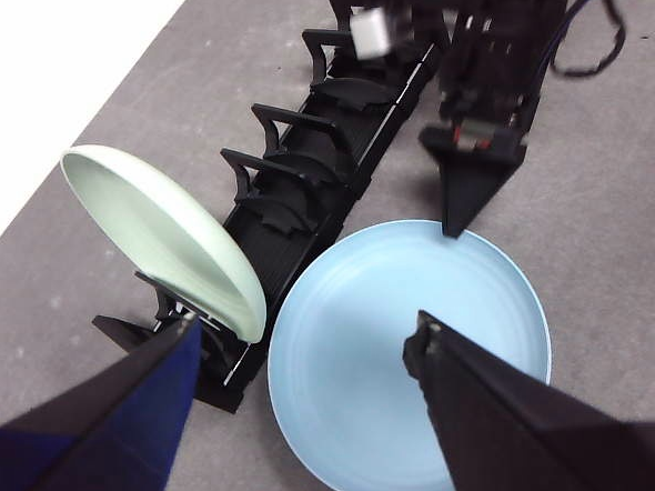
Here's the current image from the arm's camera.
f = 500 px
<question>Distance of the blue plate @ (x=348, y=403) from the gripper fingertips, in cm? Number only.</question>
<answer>26.6</answer>
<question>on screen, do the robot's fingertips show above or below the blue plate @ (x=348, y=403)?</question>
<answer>above</answer>
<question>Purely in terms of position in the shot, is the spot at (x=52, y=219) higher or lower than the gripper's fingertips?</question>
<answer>higher</answer>
